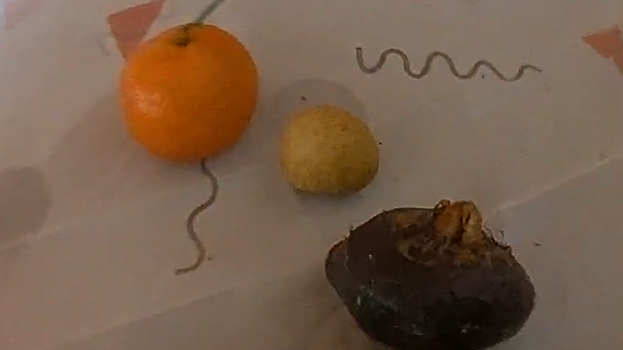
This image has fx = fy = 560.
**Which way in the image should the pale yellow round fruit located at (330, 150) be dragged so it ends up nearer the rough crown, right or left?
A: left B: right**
B

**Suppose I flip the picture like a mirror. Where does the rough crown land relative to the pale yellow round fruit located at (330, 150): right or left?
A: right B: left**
B

